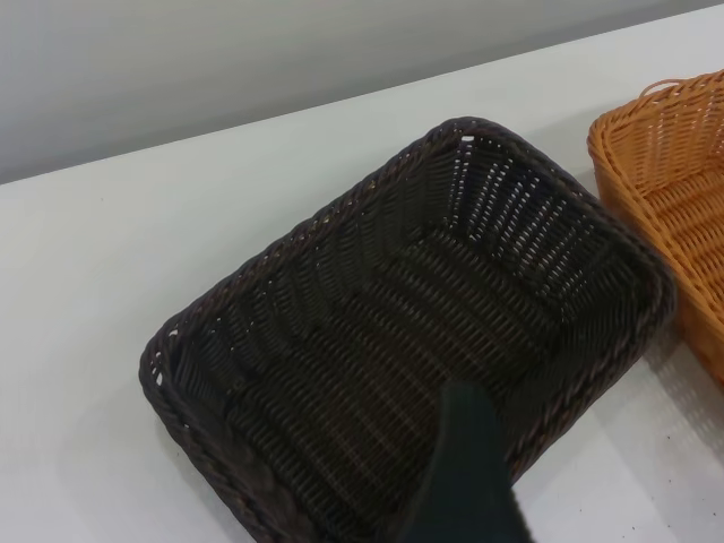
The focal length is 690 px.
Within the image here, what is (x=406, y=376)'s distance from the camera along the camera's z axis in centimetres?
49.7

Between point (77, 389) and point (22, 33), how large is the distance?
295 millimetres

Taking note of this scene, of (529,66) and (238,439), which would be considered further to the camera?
(529,66)

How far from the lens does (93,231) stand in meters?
0.569

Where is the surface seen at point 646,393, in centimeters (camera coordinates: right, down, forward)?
(20.5, 8.4, 51.7)

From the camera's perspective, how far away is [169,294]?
547 mm

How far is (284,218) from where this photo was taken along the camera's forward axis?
58.8cm

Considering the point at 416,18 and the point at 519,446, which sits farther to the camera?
the point at 416,18

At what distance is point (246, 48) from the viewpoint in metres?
0.656

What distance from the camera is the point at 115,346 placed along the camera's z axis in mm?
522

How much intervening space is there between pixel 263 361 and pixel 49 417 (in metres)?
0.156

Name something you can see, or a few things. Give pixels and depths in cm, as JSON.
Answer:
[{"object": "black basket", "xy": [395, 339], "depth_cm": 51.2}, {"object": "grey wall", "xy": [284, 68], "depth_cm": 69.3}]

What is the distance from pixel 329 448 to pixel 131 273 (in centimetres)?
21.8

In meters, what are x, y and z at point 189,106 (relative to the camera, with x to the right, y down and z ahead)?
(-0.181, -0.173, 0.698)

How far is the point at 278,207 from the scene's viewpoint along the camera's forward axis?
0.593 meters

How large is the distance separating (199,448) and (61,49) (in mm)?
399

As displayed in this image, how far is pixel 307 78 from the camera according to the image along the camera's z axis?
2.352ft

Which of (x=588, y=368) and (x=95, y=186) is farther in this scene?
(x=95, y=186)
